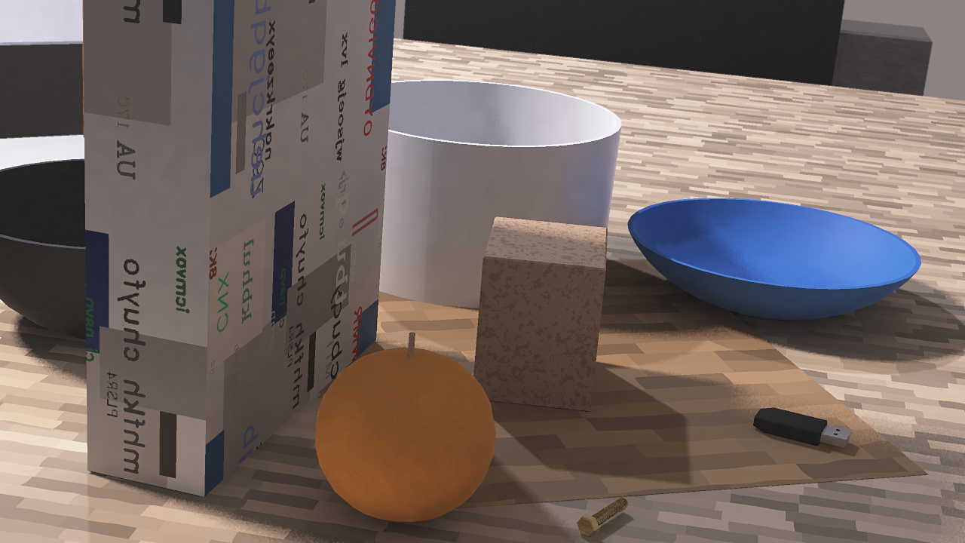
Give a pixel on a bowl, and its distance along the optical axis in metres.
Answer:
(772, 256), 0.954 metres

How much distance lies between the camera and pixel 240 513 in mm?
602

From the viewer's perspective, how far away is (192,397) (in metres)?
0.60

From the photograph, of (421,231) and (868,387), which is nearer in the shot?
(868,387)

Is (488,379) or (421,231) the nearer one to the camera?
(488,379)

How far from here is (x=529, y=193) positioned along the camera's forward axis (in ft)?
2.72

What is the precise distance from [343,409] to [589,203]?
1.035ft

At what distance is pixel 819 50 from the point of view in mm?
1954

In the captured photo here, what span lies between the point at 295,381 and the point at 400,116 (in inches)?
12.38

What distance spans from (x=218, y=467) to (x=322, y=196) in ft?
0.44

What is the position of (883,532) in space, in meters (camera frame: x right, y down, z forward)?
(0.168, 0.110, 0.629)

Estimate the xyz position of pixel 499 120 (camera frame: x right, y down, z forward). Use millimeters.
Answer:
(11, -98, 977)

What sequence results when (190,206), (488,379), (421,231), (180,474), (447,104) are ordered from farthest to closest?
(447,104) > (421,231) > (488,379) > (180,474) > (190,206)

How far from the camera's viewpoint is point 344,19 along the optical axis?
67.1cm

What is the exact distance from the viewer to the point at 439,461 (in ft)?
1.88

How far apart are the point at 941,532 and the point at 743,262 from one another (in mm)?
338

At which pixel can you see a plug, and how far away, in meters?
(800, 427), 0.706 meters

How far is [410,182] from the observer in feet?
2.72

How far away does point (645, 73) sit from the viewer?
1.54m
